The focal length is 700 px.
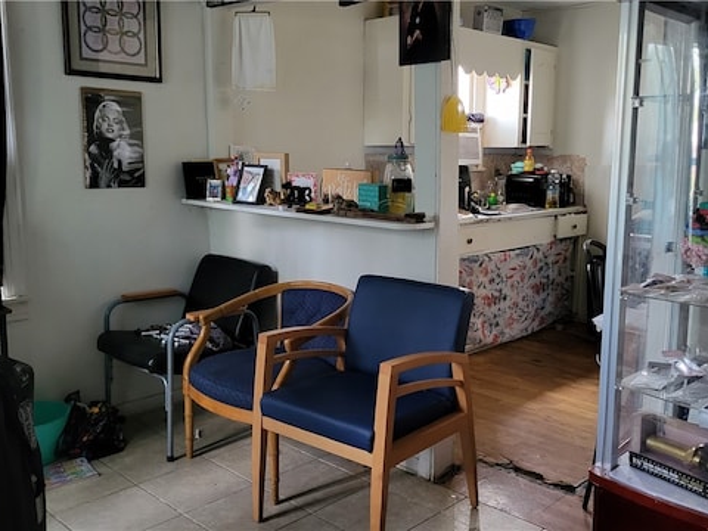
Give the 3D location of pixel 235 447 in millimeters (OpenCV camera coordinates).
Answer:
(-535, 821, 3175)

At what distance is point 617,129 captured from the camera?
82.4 inches

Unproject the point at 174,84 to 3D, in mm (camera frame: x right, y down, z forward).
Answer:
(-907, -915, 3570)

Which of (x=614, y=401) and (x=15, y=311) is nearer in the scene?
(x=614, y=401)

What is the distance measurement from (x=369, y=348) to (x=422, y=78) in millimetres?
1056

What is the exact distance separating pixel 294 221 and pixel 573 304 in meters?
2.84

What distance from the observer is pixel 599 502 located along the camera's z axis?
220 centimetres

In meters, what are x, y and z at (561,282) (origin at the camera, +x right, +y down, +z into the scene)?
(1.54, 0.13, 5.21)

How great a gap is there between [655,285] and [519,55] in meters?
3.38

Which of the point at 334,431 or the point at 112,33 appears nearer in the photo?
the point at 334,431

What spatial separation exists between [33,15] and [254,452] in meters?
2.11

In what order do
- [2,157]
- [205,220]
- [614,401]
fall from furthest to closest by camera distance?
[205,220] > [2,157] > [614,401]

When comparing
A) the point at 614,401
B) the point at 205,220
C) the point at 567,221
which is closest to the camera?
the point at 614,401

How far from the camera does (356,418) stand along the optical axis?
7.39 ft

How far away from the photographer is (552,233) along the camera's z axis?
500cm

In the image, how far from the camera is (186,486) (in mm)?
2825

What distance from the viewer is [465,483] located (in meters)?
2.84

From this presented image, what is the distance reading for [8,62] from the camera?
3.00 metres

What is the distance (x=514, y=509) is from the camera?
8.62ft

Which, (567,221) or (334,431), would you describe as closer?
(334,431)

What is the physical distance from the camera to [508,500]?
8.83 feet

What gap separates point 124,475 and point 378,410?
133 cm

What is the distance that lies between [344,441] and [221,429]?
1284 millimetres
